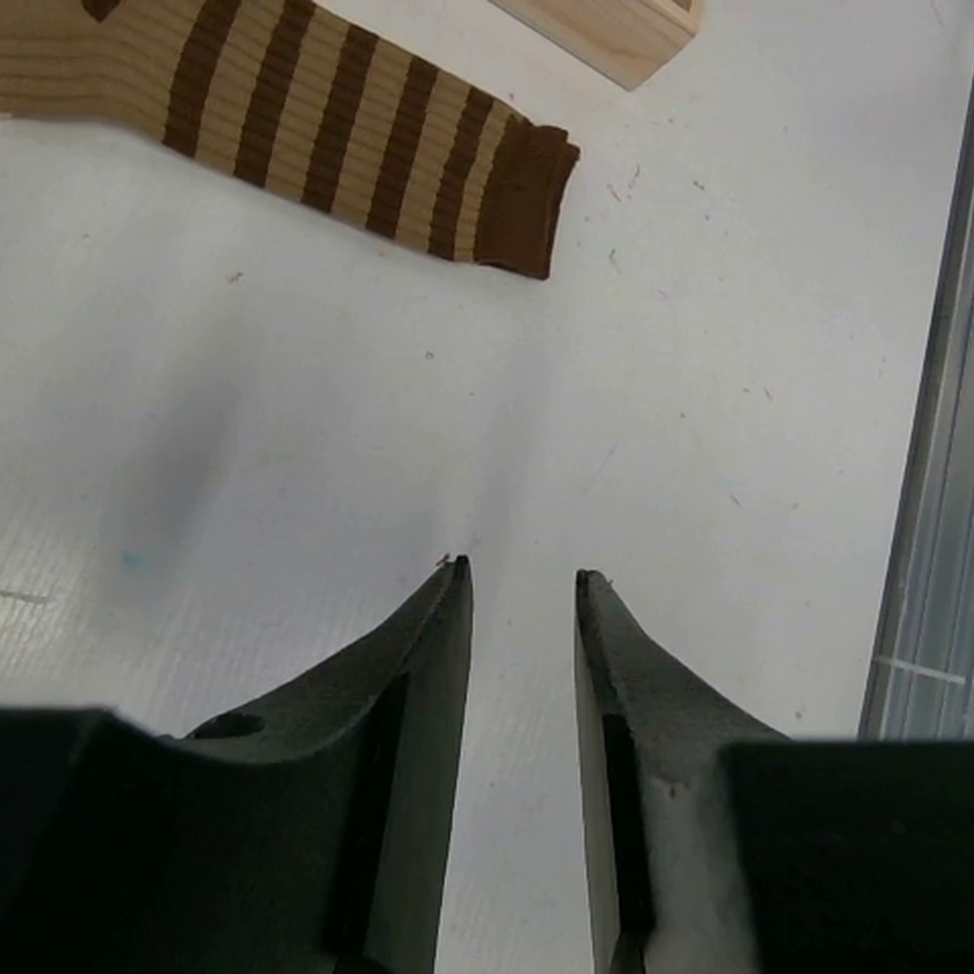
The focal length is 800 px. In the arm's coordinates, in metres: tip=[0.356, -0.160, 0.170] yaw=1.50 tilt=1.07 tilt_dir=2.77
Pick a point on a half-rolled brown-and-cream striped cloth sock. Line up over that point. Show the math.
Half-rolled brown-and-cream striped cloth sock: pixel (276, 92)
Where the gripper would land: (338, 583)
Error right in the image ≈ -0.031 m
Error up in the image ≈ 0.175 m
Image right, in the arm's axes = (cos(yaw), sin(yaw)) = (cos(1.50), sin(1.50)) = (0.071, 0.997)
Image up, in the arm's axes = (-sin(yaw), cos(yaw)) = (-0.997, 0.071)
Move = error right × image right + error up × image up = -0.031 × (0.071, 0.997) + 0.175 × (-0.997, 0.071) = (-0.177, -0.018) m
Goal = tip + move = (0.356, -0.160) + (-0.177, -0.018) = (0.179, -0.178) m
Distance to move = √((-0.177)² + (-0.018)²) = 0.178 m
Already lined up (within 0.02 m)? 0.178 ≥ 0.02, so no
